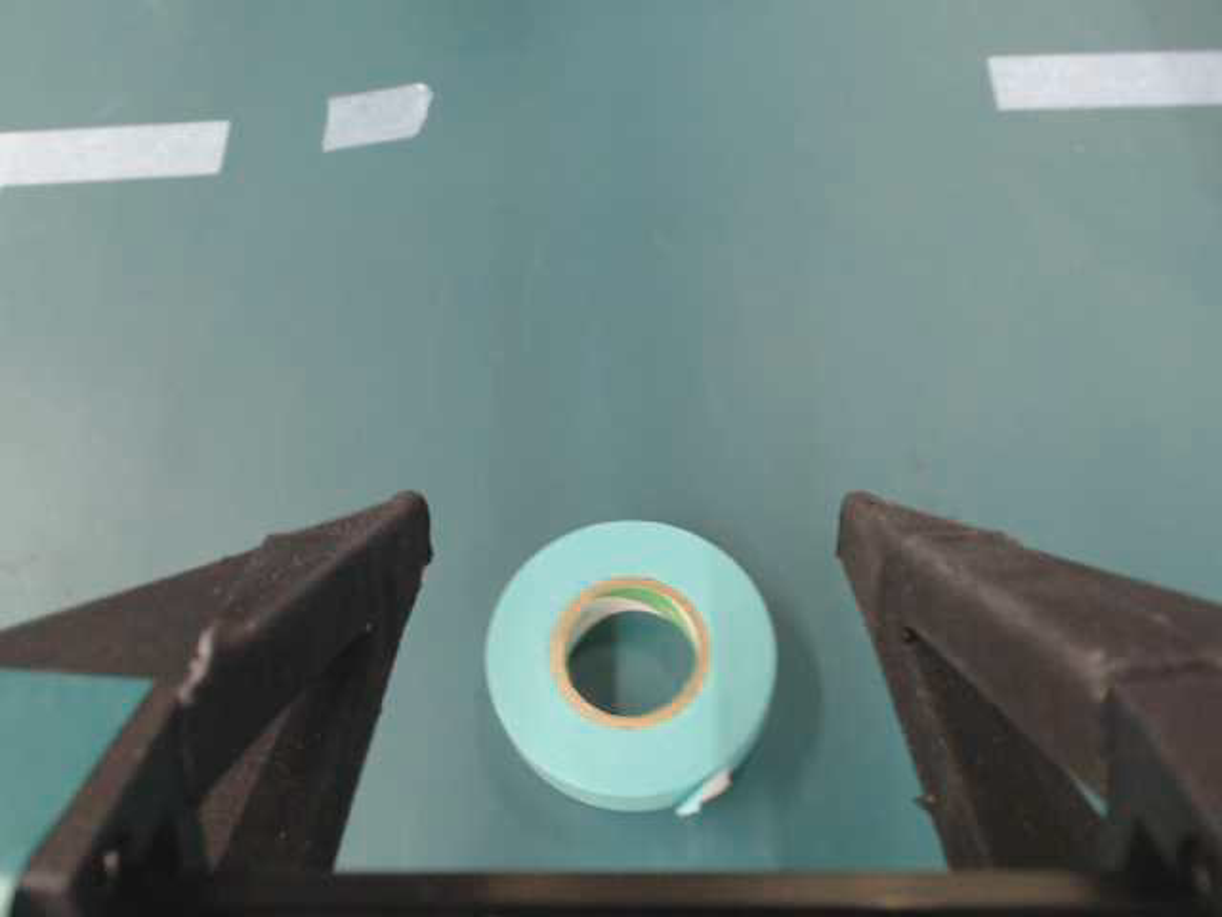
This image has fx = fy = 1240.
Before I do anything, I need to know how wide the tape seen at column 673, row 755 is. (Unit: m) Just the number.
0.053

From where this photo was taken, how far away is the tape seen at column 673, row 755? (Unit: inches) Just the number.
8.6

